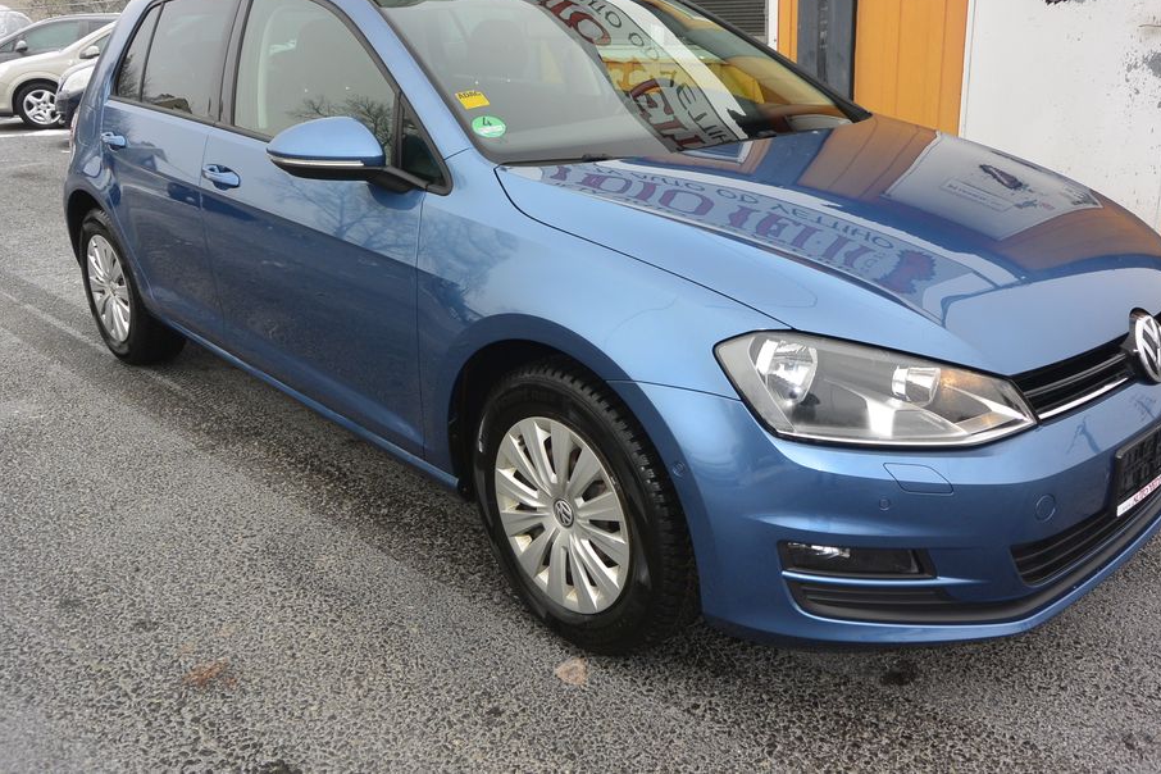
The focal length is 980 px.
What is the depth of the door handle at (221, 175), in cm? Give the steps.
Edge pixels: (203, 168), (239, 186)
Real size ≈ 11.0 cm
Apparent size = √((239 − 203)² + (186 − 168)²) = 40 px
Depth = focal length × real size ÷ apparent size = 980 × 11.0 ÷ 40 = 269.5 cm
